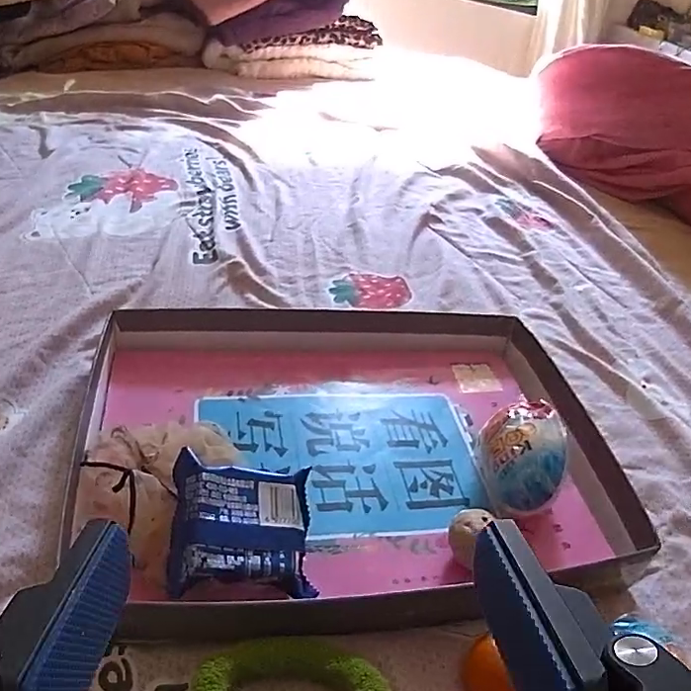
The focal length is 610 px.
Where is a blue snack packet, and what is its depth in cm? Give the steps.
Location: (239, 522)
Edges: (172, 525), (307, 525)
Span in pixels = 307 - 172 = 135 px
True span ≈ 6.1 cm
Distance = focal length * true span / span in pixels = 610 * 6.1 / 135 = 27.6 cm
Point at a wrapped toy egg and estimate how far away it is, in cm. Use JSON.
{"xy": [523, 460], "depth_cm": 30.3}
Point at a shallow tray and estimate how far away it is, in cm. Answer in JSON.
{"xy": [308, 319], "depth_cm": 42.9}
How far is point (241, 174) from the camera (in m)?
0.66
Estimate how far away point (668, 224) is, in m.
0.77
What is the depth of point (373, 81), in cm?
119.7
